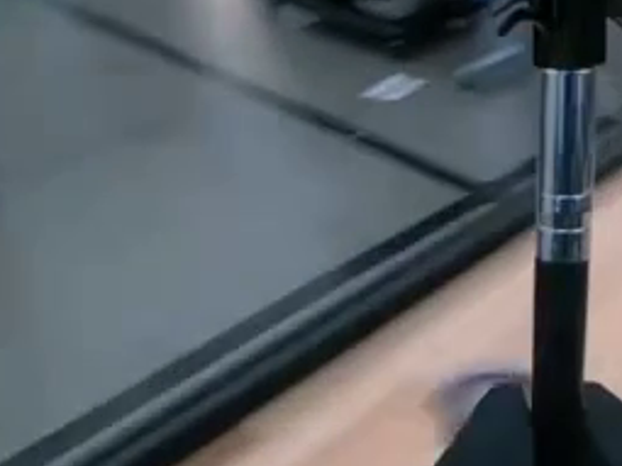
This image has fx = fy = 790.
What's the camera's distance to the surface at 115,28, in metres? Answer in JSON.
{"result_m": 3.731}
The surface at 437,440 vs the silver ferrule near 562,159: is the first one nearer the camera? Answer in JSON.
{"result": false}
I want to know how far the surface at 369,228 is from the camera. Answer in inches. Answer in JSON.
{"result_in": 82.6}
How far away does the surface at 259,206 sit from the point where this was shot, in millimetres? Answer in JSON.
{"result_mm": 2281}
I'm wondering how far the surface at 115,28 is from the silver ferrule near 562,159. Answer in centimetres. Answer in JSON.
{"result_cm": 384.4}
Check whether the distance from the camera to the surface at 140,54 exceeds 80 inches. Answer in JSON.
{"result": true}
